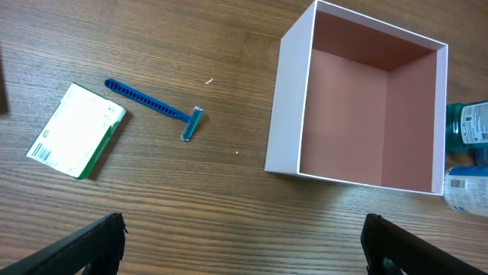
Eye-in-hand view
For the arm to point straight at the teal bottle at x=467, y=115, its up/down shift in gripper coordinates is 2.3 in down.
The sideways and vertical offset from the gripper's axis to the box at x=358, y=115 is 6.8 in to the right and 2.4 in down.
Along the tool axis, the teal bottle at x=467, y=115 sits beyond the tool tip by 10.7 in.
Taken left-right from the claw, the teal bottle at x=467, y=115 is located 13.1 in to the right.
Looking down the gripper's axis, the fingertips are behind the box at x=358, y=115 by 11.0 in.
